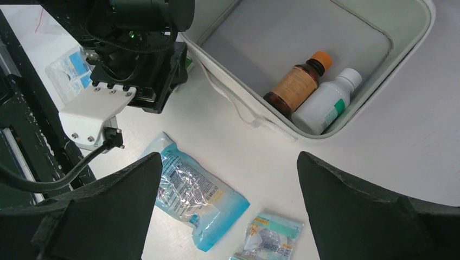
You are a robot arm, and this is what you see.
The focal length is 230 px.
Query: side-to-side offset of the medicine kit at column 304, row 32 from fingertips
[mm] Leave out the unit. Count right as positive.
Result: +114
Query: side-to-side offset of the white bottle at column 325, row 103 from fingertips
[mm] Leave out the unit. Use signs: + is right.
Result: +120
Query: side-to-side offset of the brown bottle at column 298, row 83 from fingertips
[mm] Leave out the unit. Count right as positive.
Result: +88
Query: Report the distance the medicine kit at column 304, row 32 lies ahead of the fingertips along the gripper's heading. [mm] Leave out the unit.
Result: 260
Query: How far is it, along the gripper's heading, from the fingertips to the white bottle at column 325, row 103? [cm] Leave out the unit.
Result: 12.8
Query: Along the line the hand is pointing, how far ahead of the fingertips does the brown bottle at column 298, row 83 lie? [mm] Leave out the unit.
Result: 155
